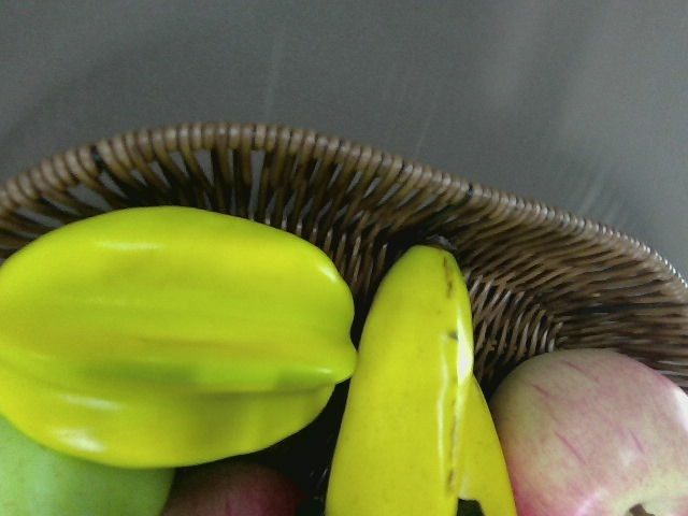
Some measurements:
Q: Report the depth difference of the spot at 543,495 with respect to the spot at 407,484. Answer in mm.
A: 27 mm
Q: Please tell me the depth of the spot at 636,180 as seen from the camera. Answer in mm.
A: 212 mm
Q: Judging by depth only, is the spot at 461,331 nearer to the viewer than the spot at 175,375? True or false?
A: False
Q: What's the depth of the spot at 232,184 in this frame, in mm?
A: 151 mm
